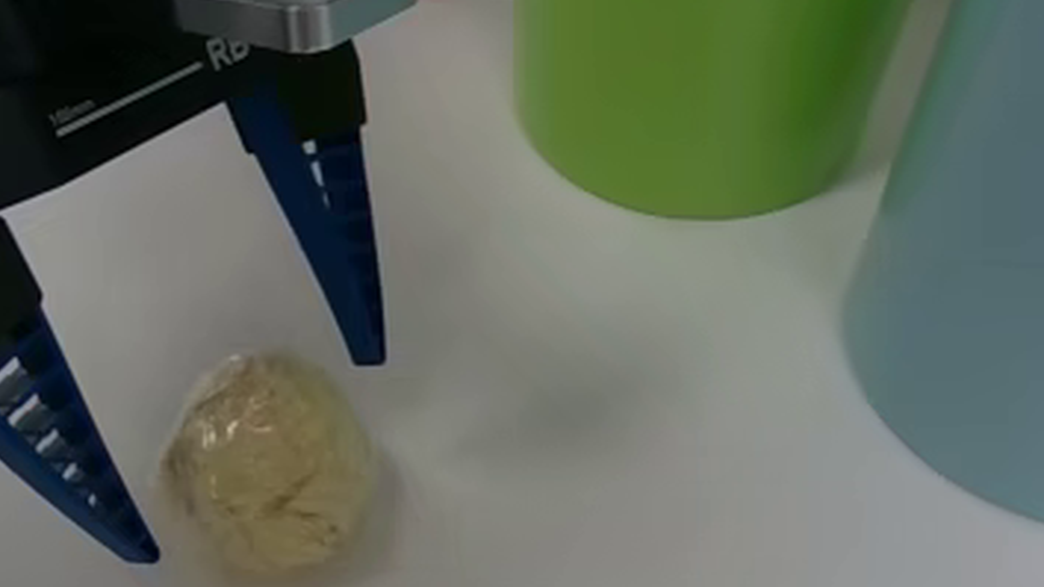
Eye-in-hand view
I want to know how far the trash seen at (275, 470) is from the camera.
Approximately 33.6 cm.

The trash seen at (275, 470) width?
Close to 5.9 cm.

